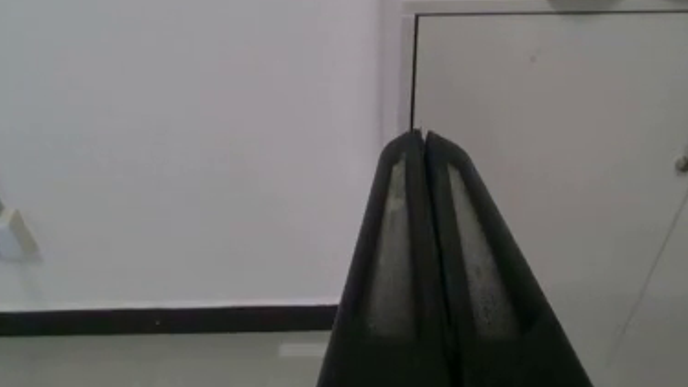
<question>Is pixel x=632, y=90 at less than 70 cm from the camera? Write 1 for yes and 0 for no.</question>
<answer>1</answer>
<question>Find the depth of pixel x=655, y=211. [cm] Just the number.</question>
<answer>46.5</answer>
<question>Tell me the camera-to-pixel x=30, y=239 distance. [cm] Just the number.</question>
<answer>81.2</answer>
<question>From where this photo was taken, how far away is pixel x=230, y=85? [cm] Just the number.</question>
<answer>66.7</answer>
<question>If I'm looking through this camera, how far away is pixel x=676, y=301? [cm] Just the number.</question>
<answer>54.1</answer>
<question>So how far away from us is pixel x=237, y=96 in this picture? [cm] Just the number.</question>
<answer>67.5</answer>
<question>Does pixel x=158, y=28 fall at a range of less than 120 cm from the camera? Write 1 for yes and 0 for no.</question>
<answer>1</answer>
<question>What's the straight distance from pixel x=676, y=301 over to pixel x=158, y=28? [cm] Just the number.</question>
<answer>57.4</answer>
